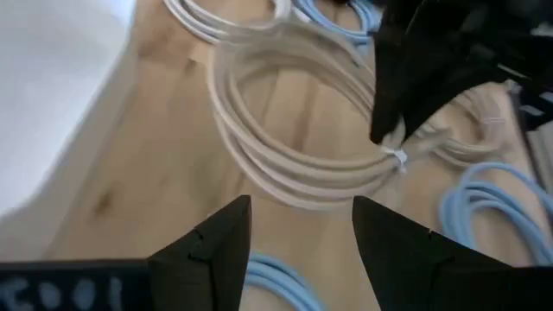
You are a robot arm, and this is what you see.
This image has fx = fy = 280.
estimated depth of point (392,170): 0.173 m
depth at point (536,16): 0.151 m
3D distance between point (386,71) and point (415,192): 0.164 m
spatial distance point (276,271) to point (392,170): 0.102 m
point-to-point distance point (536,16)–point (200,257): 0.206 m
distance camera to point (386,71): 0.179 m
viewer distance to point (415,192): 0.293 m
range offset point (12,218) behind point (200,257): 0.055 m
